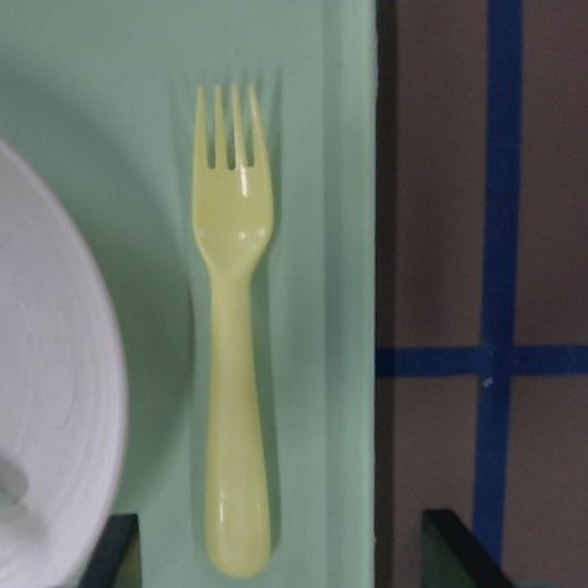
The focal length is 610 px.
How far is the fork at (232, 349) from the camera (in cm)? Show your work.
Real size ≈ 16.4 cm
Opposite edges: (232, 86), (232, 575)
Size in the image = 575 - 86 = 489 px
Distance from the camera = focal length · real size / size in the image = 610 · 16.4 / 489 = 20.5 cm
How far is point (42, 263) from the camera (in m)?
0.203
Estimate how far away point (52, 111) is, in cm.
20.9
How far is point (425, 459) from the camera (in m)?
0.209
